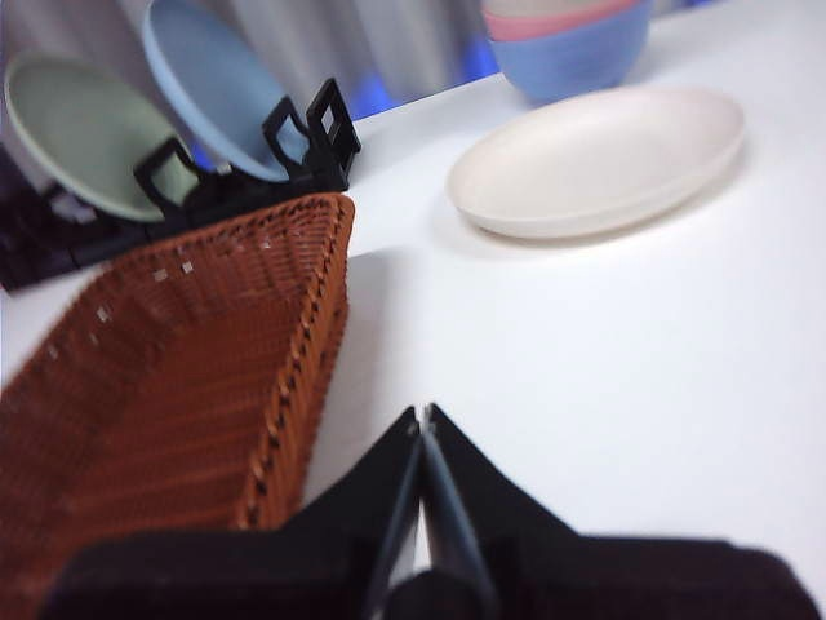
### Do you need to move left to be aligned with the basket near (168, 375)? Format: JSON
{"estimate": true}

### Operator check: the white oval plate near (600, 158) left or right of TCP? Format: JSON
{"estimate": "right"}

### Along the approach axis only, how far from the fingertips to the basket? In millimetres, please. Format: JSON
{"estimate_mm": 246}

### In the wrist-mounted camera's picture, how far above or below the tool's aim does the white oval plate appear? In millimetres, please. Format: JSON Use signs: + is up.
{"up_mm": 18}

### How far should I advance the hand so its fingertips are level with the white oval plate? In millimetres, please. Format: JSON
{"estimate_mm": 351}

